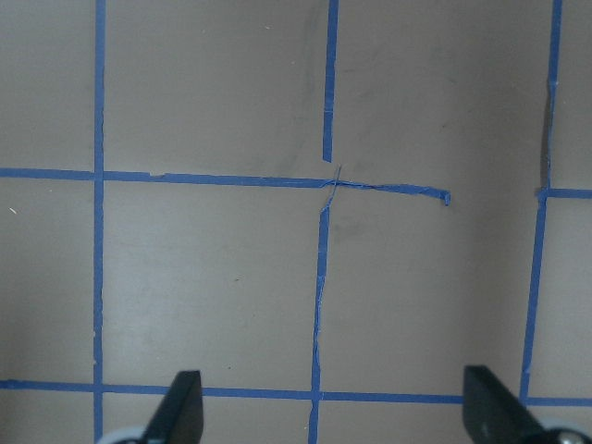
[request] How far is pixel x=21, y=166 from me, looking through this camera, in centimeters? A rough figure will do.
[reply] Approximately 46cm
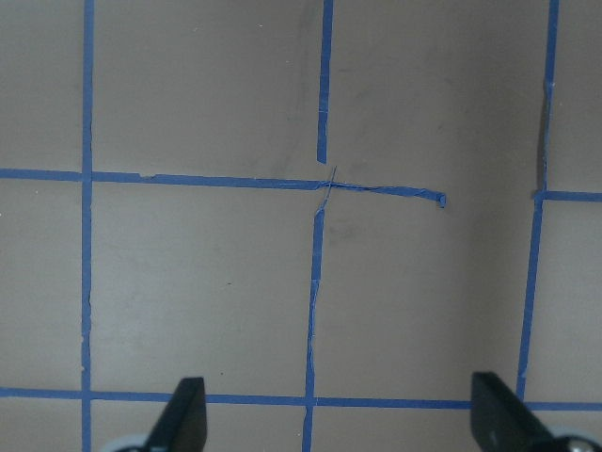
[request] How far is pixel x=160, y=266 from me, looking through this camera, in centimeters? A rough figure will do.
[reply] Approximately 47cm
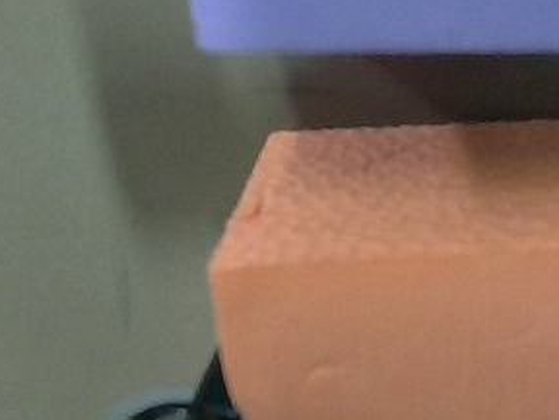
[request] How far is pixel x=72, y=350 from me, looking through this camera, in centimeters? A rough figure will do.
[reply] Approximately 19cm
